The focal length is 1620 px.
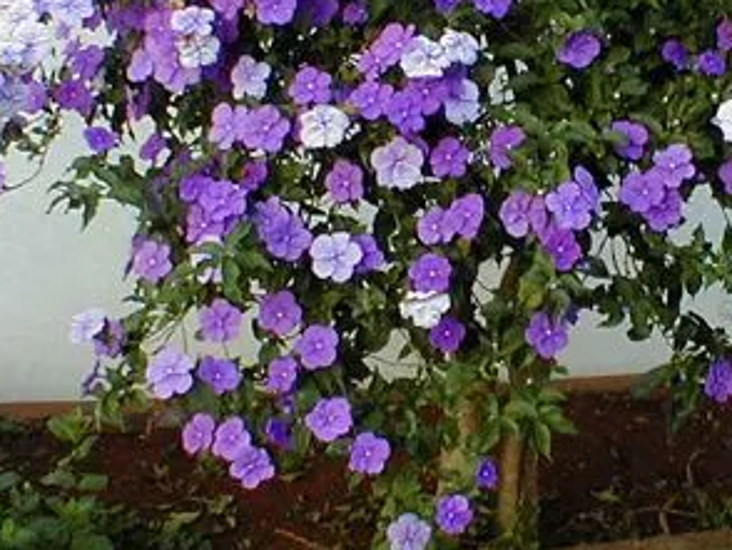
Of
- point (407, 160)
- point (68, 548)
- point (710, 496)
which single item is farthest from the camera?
point (710, 496)

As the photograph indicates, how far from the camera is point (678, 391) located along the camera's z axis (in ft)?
8.51

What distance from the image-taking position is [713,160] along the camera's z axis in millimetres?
2468

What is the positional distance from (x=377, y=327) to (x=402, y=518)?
0.33 metres

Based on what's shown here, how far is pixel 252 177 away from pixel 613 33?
0.61 m

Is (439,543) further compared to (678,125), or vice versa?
(439,543)

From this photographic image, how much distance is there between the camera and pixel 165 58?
2.44 metres

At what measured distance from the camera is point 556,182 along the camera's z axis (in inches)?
89.2

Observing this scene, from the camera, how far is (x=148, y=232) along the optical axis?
2.55 meters

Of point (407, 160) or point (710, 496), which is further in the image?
point (710, 496)

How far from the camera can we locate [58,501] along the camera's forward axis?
3.19m

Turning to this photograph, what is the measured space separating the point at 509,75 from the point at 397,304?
393mm

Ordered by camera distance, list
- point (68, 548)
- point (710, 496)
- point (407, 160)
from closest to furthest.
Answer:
point (407, 160)
point (68, 548)
point (710, 496)

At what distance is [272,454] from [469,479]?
313 millimetres

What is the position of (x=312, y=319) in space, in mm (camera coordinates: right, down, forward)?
(-80, 67, 2462)

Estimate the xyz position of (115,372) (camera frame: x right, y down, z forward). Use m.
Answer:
(-0.41, 0.16, 2.70)

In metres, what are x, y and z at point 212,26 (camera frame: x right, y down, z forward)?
(-0.23, -0.37, 2.42)

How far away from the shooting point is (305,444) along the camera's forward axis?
248cm

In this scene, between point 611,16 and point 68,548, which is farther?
point 68,548

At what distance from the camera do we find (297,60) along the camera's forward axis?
255cm

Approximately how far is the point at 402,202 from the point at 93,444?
1.44 metres

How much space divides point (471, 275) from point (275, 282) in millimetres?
296

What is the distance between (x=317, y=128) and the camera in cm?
235
